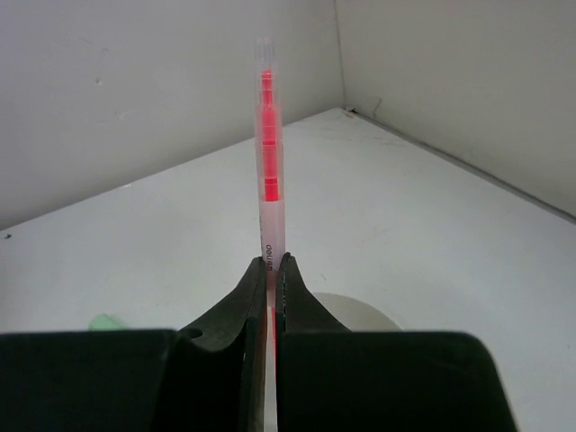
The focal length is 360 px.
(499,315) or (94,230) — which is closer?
(499,315)

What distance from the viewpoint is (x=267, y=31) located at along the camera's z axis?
651 mm

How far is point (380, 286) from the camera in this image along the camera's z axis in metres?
0.37

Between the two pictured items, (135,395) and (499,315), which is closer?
(135,395)

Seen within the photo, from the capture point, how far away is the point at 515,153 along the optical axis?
0.46 meters

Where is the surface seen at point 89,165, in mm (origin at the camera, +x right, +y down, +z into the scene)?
(-352, -94, 619)

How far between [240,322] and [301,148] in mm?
575

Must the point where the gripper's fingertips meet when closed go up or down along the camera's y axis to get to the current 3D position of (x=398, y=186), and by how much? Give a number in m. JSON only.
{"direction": "up", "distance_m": 0.064}

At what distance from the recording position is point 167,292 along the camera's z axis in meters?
0.41

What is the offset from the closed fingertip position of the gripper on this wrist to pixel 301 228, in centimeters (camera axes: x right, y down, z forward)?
(2.1, -0.7, 31.5)

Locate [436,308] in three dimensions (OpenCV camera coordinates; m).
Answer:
(0.140, 0.086, 0.339)

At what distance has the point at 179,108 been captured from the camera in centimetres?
64.4

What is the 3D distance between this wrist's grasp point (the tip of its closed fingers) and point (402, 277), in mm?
261

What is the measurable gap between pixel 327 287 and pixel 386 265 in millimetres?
71

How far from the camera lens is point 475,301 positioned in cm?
33.7

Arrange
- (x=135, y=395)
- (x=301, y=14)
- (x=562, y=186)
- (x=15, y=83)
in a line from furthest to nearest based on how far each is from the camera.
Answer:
(x=301, y=14)
(x=15, y=83)
(x=562, y=186)
(x=135, y=395)

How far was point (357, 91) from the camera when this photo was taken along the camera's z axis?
727 mm

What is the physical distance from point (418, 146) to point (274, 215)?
509mm

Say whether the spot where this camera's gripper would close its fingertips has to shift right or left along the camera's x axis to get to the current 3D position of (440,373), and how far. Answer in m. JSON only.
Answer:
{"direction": "right", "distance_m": 0.018}

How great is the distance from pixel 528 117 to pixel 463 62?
0.12 metres

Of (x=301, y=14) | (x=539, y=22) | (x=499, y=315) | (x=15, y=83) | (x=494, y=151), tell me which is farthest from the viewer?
(x=301, y=14)

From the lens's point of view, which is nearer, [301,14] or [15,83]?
[15,83]

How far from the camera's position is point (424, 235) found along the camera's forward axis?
0.42 metres

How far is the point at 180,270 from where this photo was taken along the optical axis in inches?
17.28

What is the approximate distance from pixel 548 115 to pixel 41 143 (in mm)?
719

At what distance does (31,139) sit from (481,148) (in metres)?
0.69

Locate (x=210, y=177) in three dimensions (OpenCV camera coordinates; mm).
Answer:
(-135, -69, 605)
